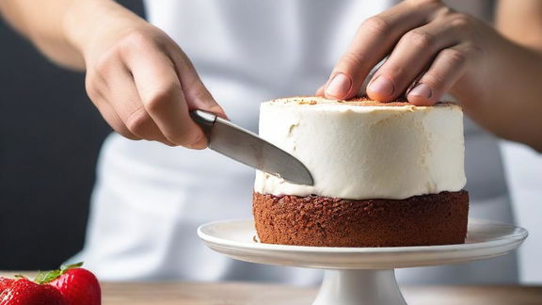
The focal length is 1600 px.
depth at the cake stand at (359,279): 40.2 in.
longest extent of the cake at (364,174): 5.1 in.
length estimate for the chocolate cake layer at (362,220): 5.2 in.
